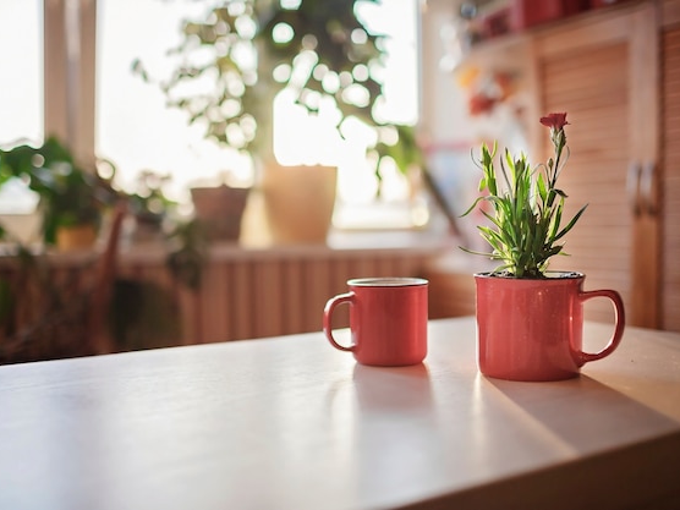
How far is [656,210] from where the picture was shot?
1659 millimetres

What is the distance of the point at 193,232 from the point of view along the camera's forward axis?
193 centimetres

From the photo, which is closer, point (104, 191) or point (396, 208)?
point (104, 191)

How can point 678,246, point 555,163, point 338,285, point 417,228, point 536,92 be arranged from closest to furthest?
point 555,163 → point 678,246 → point 536,92 → point 338,285 → point 417,228

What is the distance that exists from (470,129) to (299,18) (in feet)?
3.03

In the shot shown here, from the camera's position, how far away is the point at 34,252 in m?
1.92

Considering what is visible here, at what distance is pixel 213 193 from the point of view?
2.19m

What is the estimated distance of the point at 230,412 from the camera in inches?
25.1

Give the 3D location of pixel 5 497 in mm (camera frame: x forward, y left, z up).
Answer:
(448, 201, -146)

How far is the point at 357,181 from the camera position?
106 inches

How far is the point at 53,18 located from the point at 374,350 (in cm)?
189

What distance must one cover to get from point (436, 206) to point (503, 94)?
0.48 metres

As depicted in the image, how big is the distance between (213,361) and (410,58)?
88.7 inches

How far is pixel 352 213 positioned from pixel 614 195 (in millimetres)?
1191

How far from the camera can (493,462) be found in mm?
493

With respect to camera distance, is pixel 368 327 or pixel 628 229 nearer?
pixel 368 327

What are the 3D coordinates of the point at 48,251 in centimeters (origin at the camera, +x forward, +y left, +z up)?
(198, 78, 1)

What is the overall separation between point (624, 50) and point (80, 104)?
1.59 meters

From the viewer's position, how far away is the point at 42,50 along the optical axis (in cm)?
227

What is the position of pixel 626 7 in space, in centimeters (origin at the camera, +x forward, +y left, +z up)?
(170, -66, 57)

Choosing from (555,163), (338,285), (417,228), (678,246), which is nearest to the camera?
(555,163)

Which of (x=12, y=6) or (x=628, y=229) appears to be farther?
(x=12, y=6)

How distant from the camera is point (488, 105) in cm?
232
